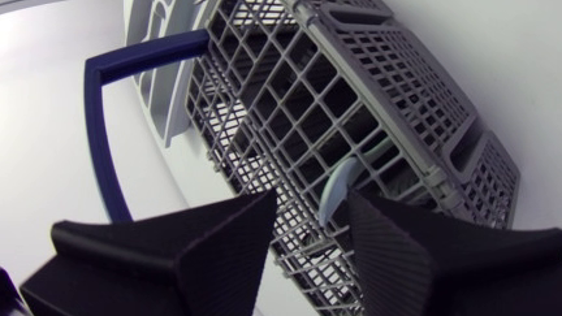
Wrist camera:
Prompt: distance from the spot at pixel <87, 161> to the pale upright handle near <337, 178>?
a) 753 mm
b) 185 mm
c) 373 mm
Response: a

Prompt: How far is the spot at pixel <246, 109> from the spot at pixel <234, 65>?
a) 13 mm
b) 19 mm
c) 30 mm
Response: c

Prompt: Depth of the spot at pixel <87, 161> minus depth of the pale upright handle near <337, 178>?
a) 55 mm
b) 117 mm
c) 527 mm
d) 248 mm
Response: c

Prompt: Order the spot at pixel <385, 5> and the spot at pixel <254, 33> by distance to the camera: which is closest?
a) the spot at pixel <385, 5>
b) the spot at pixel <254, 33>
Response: b

